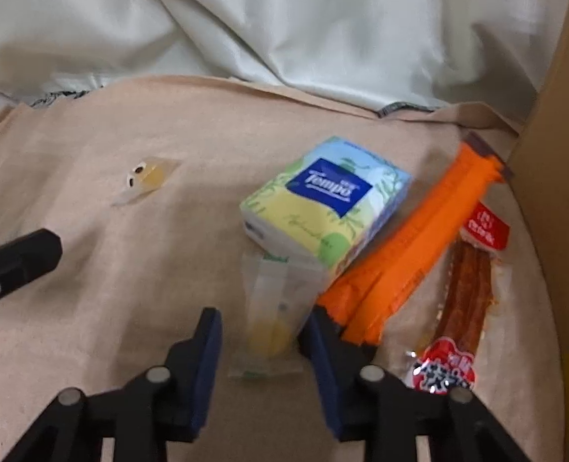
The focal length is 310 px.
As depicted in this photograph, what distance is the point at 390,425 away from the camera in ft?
0.184

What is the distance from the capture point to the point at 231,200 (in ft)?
0.551

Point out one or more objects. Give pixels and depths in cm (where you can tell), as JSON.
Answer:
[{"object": "orange packet", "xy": [405, 253], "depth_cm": 12.3}, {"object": "Tempo tissue pack", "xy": [325, 198], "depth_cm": 13.3}, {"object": "clear sachet", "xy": [274, 313]}, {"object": "red snack stick", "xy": [465, 293], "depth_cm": 12.4}, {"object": "small googly-eyed sachet", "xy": [146, 178], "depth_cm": 16.5}]

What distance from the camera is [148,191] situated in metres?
0.172

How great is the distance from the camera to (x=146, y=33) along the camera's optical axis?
0.224 m

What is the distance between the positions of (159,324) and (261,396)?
5.6 centimetres

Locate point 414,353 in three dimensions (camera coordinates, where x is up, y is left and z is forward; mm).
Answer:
(-51, -55, 114)

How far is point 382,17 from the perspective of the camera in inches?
7.95

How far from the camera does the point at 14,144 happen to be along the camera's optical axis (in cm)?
23.0

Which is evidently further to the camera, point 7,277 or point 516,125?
point 516,125

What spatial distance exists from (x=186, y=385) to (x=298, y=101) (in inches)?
8.66

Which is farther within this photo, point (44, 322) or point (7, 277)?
point (44, 322)

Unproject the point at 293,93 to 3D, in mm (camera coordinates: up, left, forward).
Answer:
(111, -9, 229)

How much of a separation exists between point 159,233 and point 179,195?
0.028m

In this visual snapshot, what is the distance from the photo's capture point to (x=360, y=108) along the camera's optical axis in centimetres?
22.5

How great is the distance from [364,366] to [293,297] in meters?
0.038

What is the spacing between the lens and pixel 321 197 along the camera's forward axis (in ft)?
0.438

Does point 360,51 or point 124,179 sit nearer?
point 124,179
